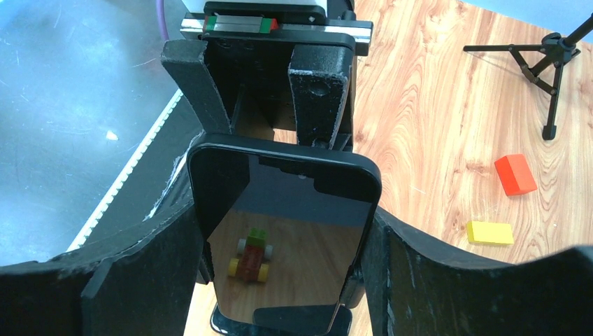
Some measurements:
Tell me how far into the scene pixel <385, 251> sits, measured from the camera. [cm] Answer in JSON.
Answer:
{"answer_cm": 9.7}
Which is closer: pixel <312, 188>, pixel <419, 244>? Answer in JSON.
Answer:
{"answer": "pixel <419, 244>"}
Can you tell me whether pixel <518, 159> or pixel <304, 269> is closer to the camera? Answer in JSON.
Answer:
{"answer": "pixel <304, 269>"}
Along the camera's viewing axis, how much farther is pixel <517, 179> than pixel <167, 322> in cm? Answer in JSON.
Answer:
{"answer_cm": 28.2}
